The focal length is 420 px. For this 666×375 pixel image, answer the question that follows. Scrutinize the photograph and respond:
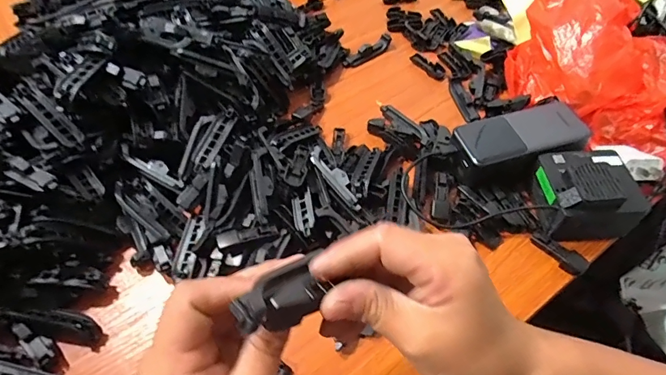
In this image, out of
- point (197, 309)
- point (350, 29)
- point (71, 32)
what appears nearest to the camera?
point (197, 309)

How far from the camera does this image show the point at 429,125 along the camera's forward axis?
0.471 m

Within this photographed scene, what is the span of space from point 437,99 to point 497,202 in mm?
164

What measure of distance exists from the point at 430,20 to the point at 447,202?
32.2 cm

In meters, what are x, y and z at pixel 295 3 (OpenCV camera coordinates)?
(-0.057, -0.286, 0.651)

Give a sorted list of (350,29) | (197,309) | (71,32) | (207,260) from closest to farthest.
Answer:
(197,309)
(207,260)
(71,32)
(350,29)

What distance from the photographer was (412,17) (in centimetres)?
59.2

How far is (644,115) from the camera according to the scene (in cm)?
40.4

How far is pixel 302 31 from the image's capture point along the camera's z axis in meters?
0.533

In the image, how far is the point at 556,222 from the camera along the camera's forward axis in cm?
36.1

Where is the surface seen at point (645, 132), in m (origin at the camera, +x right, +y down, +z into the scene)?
(0.316, -0.055, 0.408)

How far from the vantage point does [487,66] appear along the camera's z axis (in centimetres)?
52.1

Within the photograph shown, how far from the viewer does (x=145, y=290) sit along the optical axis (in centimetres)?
37.0

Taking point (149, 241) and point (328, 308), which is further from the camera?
point (149, 241)

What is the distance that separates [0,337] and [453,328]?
0.342 m

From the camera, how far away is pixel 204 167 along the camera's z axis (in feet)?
1.260

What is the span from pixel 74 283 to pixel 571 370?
36.3 cm

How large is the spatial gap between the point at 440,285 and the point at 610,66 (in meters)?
0.379

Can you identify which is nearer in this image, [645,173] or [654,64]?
[645,173]

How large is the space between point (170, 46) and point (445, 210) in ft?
1.001

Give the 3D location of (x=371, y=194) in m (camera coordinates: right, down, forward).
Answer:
(0.036, 0.006, 0.380)

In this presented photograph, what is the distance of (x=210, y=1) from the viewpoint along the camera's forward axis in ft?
1.576
